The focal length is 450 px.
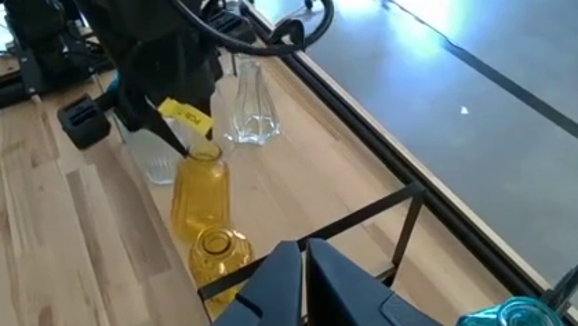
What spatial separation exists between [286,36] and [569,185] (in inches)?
54.35

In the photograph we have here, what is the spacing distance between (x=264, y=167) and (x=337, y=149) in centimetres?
12.9

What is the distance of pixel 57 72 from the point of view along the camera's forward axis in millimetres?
765

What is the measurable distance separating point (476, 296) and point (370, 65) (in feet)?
6.128

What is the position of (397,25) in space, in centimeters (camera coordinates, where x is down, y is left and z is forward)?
(-73.8, -58.2, 249.2)

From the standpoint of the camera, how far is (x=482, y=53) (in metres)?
2.285

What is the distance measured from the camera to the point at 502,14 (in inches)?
98.83

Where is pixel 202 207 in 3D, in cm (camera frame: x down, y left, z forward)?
(4.3, 8.4, 42.3)

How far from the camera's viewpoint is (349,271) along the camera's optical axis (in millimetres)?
86

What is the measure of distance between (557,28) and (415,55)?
76.9cm

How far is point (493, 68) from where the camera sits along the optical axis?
2.193 meters

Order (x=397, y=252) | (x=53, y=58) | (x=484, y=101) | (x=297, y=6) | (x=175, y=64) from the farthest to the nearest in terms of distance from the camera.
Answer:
(x=297, y=6), (x=484, y=101), (x=53, y=58), (x=397, y=252), (x=175, y=64)

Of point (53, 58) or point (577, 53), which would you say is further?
point (577, 53)

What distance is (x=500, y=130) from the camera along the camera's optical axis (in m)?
1.906

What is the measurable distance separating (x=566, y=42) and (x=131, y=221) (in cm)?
243.5

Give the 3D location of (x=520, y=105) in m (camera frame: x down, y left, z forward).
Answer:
(-0.244, -0.995, 2.009)

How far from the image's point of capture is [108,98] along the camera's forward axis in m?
0.366

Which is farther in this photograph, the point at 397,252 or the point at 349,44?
the point at 349,44

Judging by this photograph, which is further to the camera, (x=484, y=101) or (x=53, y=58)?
(x=484, y=101)

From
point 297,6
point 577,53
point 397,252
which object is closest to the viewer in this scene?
point 397,252

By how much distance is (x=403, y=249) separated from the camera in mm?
454

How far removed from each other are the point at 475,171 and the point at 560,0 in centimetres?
145.7

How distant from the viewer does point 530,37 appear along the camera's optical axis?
7.704ft
